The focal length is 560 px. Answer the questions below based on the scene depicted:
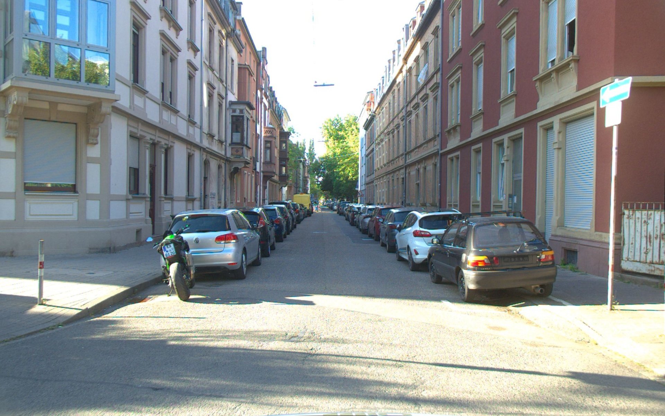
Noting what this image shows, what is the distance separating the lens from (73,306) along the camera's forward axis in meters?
8.32

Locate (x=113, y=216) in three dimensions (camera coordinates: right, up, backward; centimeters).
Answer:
(-640, -31, -1596)

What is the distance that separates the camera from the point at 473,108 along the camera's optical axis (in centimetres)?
2275

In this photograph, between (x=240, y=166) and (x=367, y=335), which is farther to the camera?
(x=240, y=166)

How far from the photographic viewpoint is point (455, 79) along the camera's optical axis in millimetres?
25944

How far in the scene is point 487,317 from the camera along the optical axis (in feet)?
26.9

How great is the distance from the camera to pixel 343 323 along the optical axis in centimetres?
741

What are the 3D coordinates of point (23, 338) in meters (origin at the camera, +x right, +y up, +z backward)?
(-3.78, -1.53, -6.71)

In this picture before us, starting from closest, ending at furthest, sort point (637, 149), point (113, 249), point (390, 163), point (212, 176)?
1. point (637, 149)
2. point (113, 249)
3. point (212, 176)
4. point (390, 163)

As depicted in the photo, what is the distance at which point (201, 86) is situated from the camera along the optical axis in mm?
27170

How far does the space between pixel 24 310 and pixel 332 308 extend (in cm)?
442

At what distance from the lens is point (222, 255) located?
11.4 meters

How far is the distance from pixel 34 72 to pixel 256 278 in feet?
22.7

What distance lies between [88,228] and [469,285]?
10.5 m

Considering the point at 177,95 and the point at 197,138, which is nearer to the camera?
the point at 177,95

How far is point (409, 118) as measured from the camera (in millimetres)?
39665

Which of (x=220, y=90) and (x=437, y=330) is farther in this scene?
(x=220, y=90)

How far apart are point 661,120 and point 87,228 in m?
14.1

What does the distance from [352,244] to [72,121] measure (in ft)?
35.8

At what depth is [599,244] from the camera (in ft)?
39.9

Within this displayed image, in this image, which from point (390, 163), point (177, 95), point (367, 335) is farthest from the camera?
point (390, 163)

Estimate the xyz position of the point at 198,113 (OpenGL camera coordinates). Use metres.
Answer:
(-6.61, 4.11, -26.47)

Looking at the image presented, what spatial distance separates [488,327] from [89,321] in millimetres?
5496
